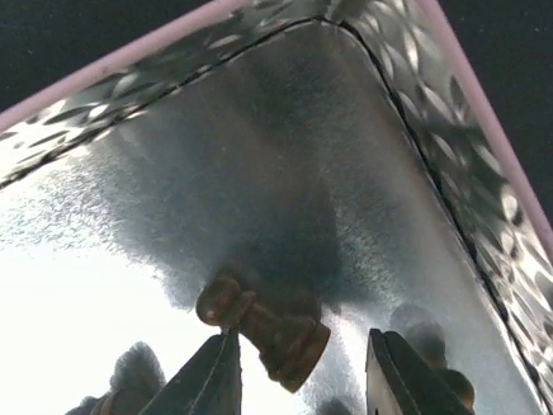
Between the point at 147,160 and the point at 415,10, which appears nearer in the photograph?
the point at 415,10

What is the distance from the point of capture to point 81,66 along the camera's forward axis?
10.7 centimetres

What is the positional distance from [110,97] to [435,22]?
0.050m

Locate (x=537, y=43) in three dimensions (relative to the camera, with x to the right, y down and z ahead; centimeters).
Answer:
(5.8, -3.6, 10.6)

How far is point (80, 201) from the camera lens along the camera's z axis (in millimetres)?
111

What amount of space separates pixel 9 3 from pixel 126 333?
0.077 m

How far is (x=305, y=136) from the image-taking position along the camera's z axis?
0.109 metres

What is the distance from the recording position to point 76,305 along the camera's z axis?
0.379 feet

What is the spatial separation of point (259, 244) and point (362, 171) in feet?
0.092

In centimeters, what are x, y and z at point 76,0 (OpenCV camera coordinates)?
(-4.2, -4.4, 10.4)

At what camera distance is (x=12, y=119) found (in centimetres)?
6.1

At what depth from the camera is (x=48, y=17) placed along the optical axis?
10.5 centimetres

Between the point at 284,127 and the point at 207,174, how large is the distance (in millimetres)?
20

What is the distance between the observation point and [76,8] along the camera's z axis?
0.105m

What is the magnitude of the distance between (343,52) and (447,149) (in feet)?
0.107

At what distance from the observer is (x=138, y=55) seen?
2.37 inches

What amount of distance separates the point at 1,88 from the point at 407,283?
10.0 cm

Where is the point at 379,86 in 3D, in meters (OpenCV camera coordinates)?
(0.022, -0.026, 0.106)

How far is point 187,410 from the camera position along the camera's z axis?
6.4cm

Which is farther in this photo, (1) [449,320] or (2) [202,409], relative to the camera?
(1) [449,320]
